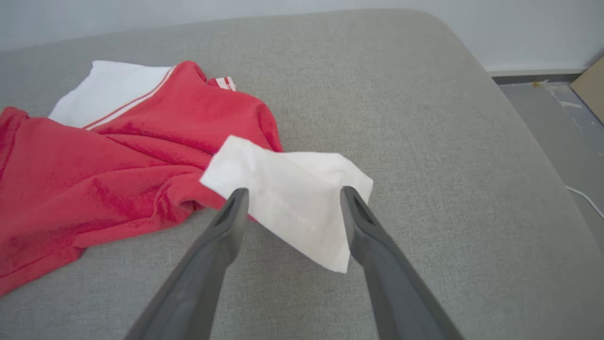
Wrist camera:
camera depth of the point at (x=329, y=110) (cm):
25.4
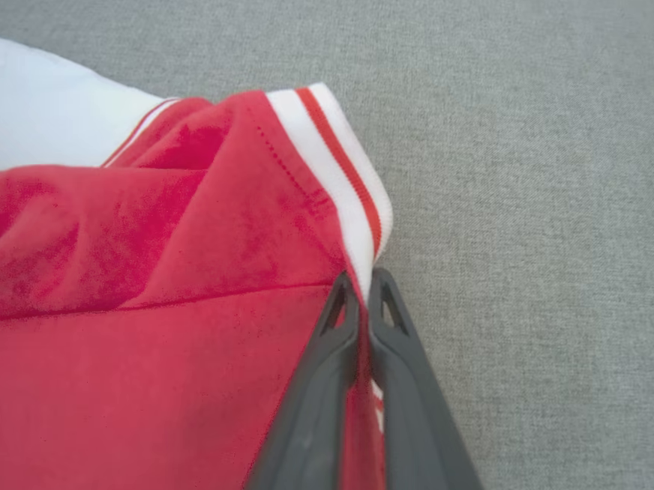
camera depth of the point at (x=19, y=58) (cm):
20.7
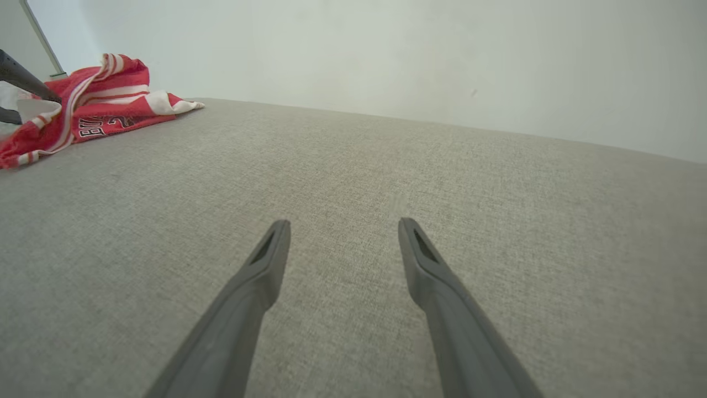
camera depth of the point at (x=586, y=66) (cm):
35.6
